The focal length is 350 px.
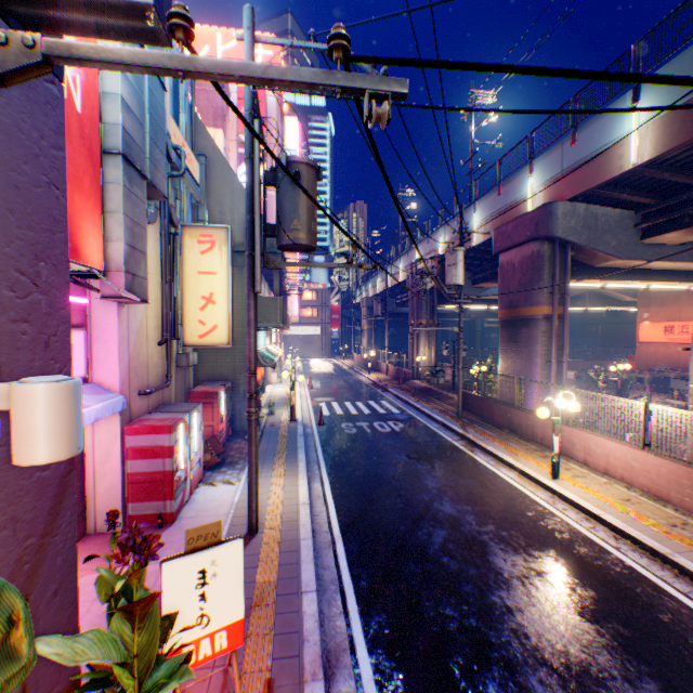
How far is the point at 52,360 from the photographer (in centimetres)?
229

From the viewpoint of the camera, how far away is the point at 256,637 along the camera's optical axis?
176 inches

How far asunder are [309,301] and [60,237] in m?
58.5

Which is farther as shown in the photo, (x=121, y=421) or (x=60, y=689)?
(x=121, y=421)

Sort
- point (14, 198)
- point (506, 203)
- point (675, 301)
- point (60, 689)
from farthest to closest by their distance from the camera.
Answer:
point (675, 301)
point (506, 203)
point (60, 689)
point (14, 198)

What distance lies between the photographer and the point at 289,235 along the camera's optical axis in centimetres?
643

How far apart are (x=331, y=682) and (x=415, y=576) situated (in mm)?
2265

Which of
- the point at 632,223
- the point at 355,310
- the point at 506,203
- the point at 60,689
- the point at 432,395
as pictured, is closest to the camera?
the point at 60,689

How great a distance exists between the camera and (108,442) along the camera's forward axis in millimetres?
6820

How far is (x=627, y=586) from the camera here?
5.70m

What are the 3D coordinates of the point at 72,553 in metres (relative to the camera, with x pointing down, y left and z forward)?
(1.48, 1.96, 2.48)

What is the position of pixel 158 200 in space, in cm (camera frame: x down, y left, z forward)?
(-341, 440, 811)

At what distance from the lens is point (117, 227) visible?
603 cm

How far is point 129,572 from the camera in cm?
352

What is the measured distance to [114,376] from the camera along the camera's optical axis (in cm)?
679

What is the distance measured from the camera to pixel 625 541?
271 inches

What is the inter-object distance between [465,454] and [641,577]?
612cm

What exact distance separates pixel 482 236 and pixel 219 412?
680 inches

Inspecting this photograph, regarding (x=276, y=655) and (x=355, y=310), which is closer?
(x=276, y=655)

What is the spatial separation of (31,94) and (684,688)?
327 inches

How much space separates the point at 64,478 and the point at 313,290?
59.0 m

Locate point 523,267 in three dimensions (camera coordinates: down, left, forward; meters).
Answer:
(-3.50, -7.89, 15.45)

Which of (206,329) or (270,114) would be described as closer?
(206,329)
